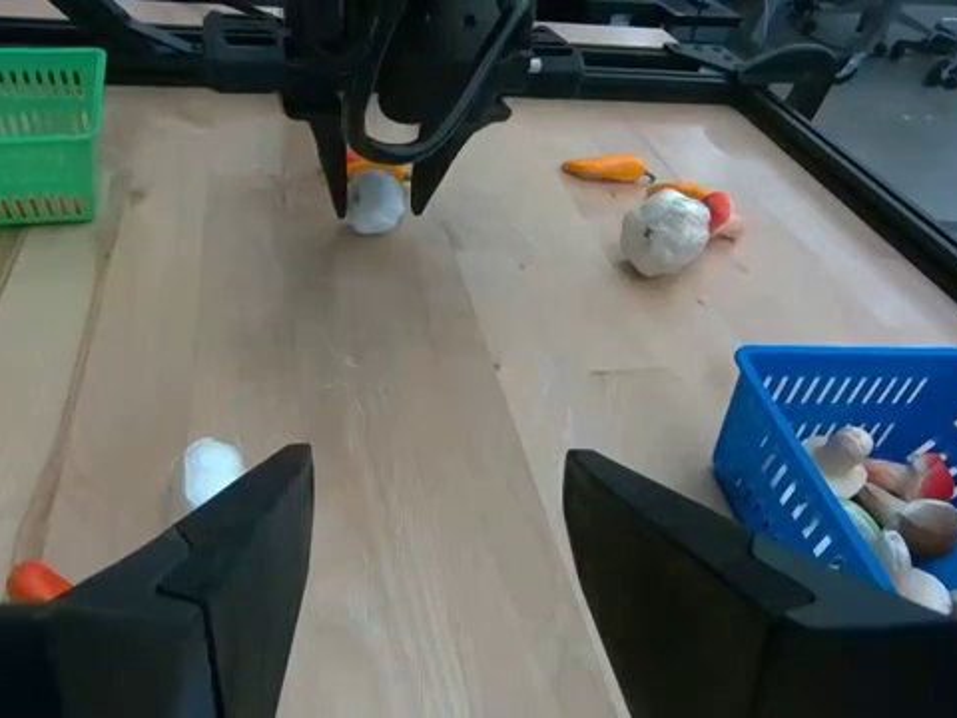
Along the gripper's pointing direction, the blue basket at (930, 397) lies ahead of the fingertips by 15.0 cm.
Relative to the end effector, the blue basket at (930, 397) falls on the right.
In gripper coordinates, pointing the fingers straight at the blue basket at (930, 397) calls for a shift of 21.8 cm to the right and 5.3 cm down.
